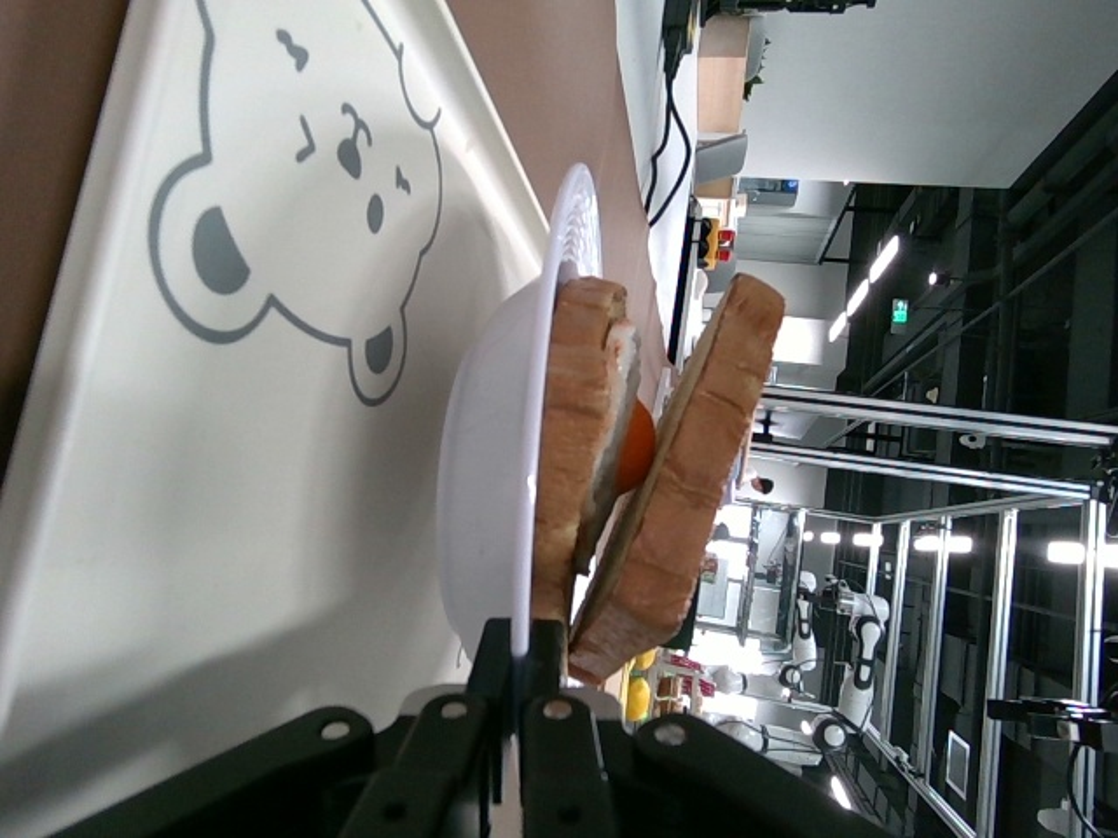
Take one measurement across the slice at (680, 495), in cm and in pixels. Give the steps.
True size ~ 12.0 cm
Edges: (607, 677), (765, 285)
Apparent size = sqrt((765 - 607)**2 + (677 - 285)**2) = 423 px
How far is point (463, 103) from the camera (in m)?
0.228
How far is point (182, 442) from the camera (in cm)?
13.0
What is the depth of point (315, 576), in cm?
18.1
